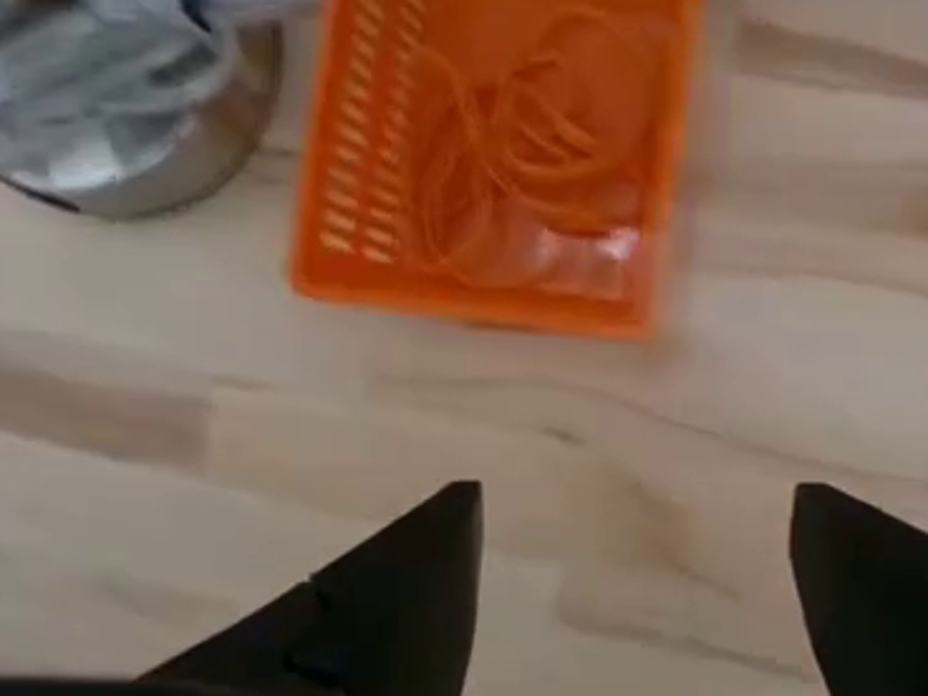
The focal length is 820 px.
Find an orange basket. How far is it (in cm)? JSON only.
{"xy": [384, 170], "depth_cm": 28.5}
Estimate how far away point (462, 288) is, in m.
0.288
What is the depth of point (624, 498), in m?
0.286
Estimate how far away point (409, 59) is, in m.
0.291
